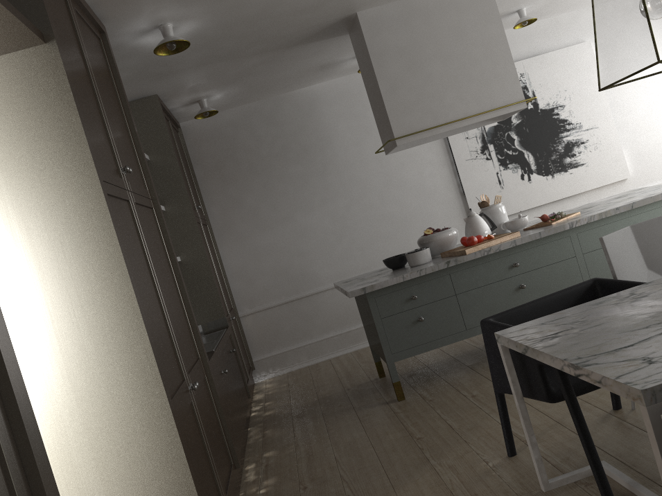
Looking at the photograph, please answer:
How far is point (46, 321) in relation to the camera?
195cm

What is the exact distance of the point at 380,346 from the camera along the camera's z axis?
12.2 ft

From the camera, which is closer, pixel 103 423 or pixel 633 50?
pixel 633 50

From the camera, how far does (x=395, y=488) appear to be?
2.54m

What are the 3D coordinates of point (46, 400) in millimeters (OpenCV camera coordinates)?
(-907, 486, 1950)

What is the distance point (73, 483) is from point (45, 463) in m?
1.07

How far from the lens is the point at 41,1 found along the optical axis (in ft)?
6.39

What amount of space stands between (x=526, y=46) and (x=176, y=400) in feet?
15.8

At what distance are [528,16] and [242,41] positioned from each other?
2.56 metres

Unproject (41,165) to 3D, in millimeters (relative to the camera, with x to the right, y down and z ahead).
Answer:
(-924, -262, 1948)

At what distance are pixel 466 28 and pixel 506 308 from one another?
1.82 meters

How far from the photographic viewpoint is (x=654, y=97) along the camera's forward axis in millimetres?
5767

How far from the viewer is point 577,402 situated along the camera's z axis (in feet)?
6.52

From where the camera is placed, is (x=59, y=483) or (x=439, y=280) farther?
(x=439, y=280)

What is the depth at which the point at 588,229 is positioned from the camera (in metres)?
3.77

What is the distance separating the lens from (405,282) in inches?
144

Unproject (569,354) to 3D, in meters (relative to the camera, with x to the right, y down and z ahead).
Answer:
(0.65, 0.29, 1.69)

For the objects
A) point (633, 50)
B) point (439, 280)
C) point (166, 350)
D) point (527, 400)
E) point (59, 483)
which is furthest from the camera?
point (439, 280)

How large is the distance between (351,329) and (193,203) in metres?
1.79

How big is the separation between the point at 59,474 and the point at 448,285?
2386 millimetres

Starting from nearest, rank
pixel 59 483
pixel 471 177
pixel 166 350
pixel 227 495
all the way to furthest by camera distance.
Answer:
pixel 59 483 → pixel 166 350 → pixel 227 495 → pixel 471 177

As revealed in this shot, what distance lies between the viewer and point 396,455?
2.88m

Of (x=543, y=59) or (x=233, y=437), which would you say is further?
(x=543, y=59)
